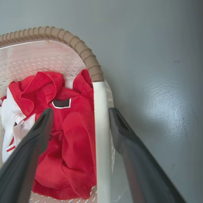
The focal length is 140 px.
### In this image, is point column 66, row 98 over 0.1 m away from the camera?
Yes.

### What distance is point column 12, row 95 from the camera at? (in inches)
Approximately 8.8 in.

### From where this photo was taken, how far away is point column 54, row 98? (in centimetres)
The depth is 21.2 cm.

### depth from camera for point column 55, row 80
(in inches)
8.2 in from the camera.

